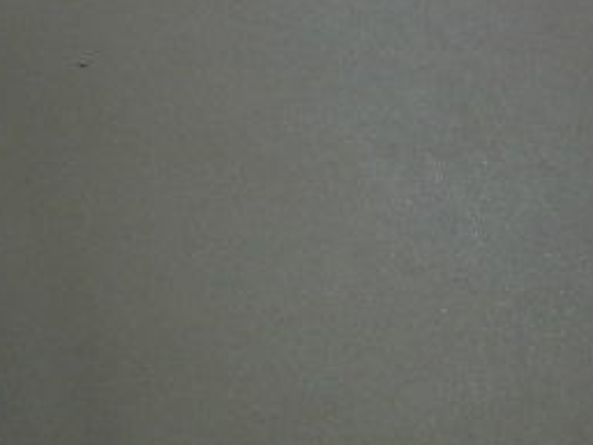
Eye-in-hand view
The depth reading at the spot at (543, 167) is 343 mm.
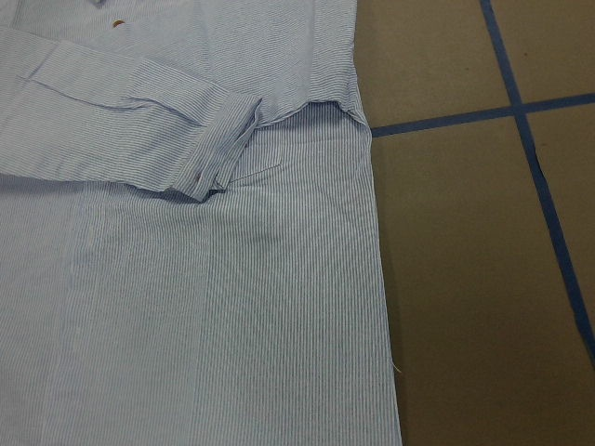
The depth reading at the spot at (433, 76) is 406 mm.
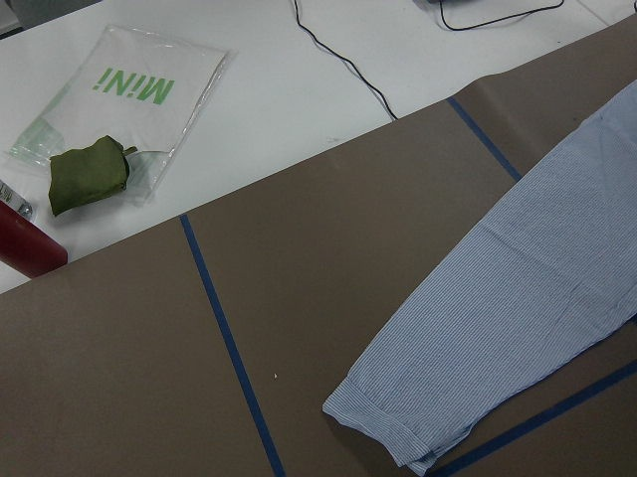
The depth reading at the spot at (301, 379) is 491 mm.
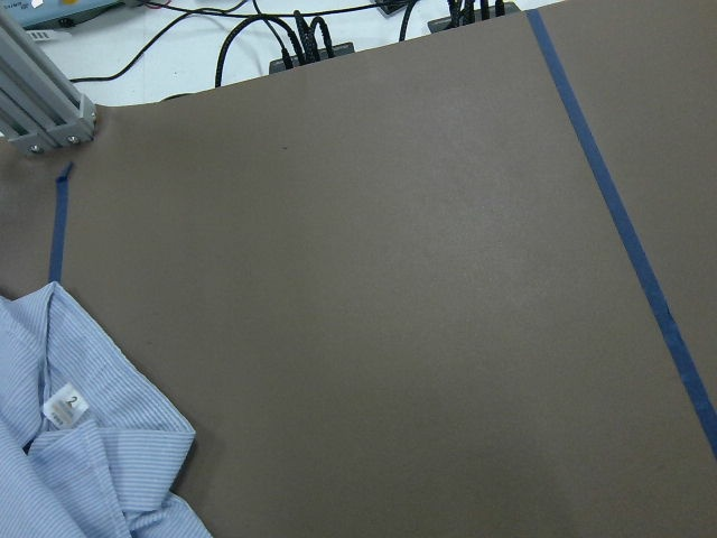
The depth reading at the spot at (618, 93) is 377 mm.
